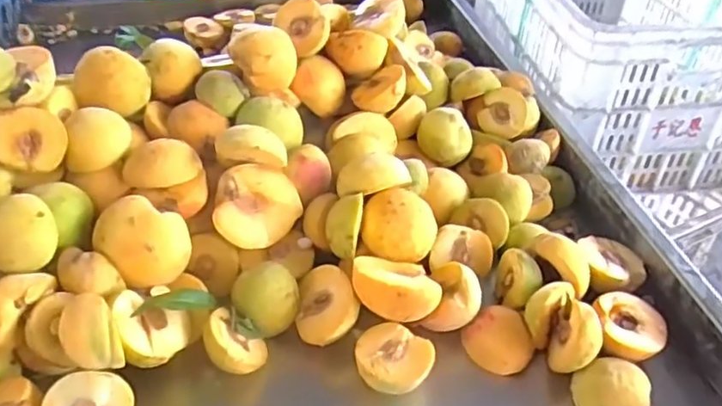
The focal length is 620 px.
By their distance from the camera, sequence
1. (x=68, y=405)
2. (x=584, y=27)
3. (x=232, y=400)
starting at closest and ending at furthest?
(x=68, y=405), (x=232, y=400), (x=584, y=27)

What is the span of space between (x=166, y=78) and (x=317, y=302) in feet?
0.96

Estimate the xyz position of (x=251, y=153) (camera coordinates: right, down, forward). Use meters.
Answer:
(-0.103, -0.046, 0.583)

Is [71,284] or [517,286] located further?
[517,286]

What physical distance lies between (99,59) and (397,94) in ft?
1.02

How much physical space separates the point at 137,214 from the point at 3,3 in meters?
0.75

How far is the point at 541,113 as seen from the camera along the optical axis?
806 mm

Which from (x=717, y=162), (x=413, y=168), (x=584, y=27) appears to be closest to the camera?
(x=413, y=168)

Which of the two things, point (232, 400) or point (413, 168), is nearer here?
point (232, 400)

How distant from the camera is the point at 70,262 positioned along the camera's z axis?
1.694 ft

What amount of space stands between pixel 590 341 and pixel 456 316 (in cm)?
11.1

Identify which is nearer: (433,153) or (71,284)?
(71,284)

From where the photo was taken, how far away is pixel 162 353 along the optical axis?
0.51m

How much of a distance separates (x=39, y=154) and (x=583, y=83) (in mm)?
663

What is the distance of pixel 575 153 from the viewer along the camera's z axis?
0.75 metres

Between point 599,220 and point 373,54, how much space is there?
319 mm

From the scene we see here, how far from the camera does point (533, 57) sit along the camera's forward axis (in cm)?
98.7

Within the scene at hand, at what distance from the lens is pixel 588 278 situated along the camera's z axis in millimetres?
581

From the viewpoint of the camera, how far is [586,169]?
0.73m

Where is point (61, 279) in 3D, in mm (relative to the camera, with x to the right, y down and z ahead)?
(-254, 65, 522)

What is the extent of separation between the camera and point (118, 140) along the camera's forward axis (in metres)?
0.59

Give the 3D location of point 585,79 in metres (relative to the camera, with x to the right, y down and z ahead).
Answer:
(0.300, -0.165, 0.835)

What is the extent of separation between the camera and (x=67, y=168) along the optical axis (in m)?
0.58
